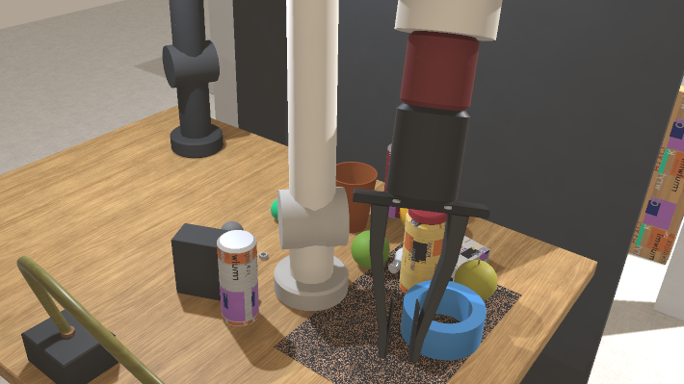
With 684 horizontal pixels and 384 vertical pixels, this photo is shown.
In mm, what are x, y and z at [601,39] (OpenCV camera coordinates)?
(453, -266, 1187)

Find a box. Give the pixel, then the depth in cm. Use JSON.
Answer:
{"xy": [197, 261], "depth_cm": 96.3}

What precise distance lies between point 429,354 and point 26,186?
0.827 metres

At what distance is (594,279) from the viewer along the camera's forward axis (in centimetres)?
137.9

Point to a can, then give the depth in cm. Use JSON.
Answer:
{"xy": [238, 277], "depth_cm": 89.7}

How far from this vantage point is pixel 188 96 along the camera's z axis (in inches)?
52.47

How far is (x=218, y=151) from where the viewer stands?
1.401 metres

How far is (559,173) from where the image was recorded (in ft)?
4.374

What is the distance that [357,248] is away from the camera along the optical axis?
104.9 centimetres

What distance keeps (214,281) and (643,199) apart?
80.2 centimetres

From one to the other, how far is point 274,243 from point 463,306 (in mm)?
341

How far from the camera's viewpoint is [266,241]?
113.1 cm

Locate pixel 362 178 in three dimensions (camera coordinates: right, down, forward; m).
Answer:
(0.036, -0.023, 1.175)

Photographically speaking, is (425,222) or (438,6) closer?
(438,6)

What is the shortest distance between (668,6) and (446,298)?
608 millimetres

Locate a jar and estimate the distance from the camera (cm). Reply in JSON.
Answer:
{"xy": [421, 246], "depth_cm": 95.8}

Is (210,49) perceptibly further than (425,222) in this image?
Yes

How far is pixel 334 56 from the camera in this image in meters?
0.852

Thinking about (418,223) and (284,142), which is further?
(284,142)

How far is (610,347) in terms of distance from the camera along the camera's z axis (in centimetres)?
228.5
